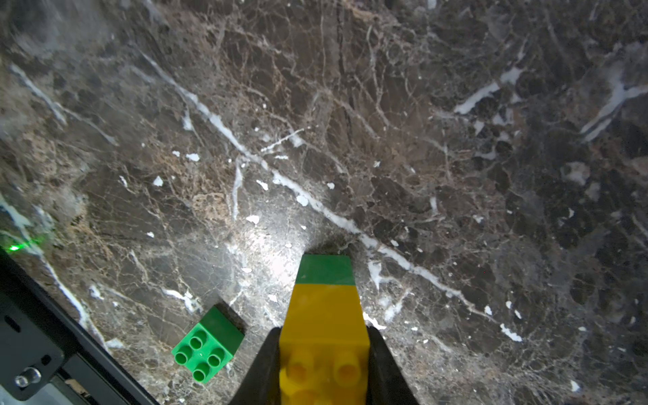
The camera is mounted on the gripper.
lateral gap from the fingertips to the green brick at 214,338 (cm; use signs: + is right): -7
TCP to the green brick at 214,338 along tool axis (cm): 4
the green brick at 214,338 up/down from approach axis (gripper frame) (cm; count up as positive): -5
